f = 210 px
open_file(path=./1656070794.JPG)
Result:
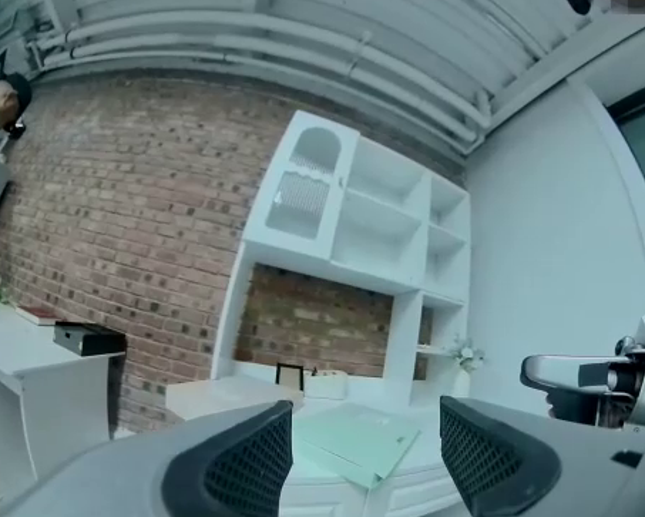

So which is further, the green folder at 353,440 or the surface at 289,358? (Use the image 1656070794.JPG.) the surface at 289,358
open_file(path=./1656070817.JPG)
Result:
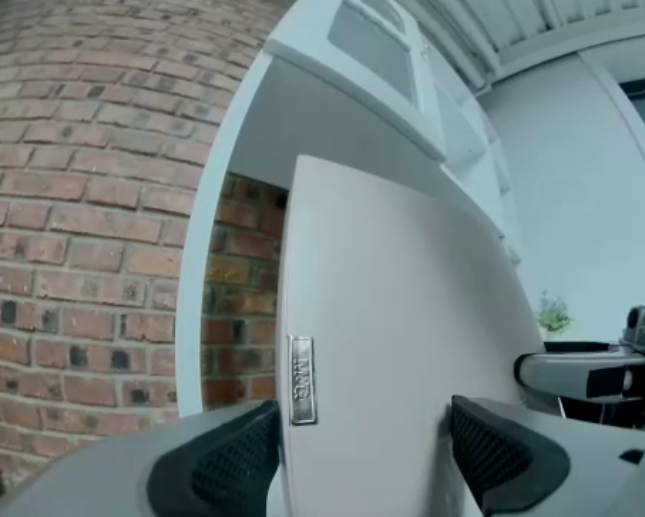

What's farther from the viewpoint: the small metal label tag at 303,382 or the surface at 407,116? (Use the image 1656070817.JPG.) the surface at 407,116
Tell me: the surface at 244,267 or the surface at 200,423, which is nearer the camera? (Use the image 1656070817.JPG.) the surface at 200,423
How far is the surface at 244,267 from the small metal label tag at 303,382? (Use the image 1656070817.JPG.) 40.5 cm
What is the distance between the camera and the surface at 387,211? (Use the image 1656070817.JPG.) 11.6 cm
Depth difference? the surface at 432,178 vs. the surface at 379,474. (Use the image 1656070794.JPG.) 81.1 cm
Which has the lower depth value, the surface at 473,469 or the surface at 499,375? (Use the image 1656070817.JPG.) the surface at 473,469
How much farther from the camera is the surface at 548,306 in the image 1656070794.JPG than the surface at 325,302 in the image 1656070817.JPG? 55.0 cm
